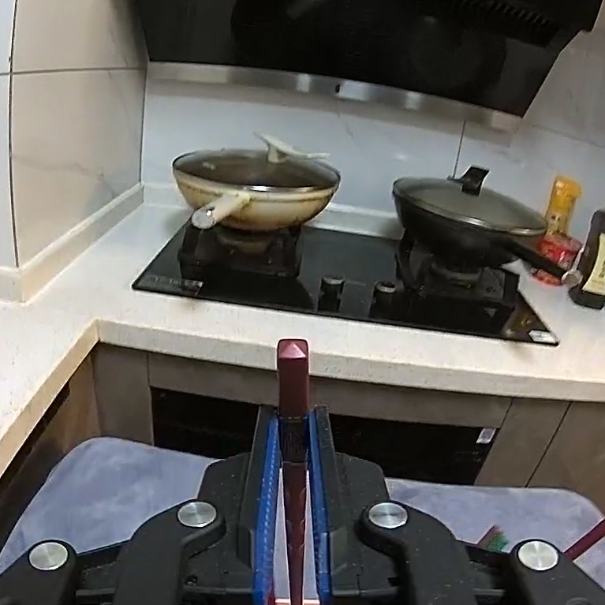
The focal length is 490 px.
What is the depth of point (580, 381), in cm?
69.2
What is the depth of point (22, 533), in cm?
39.8
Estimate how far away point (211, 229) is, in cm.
97.6
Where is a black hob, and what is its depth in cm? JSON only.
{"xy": [192, 267], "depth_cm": 87.0}
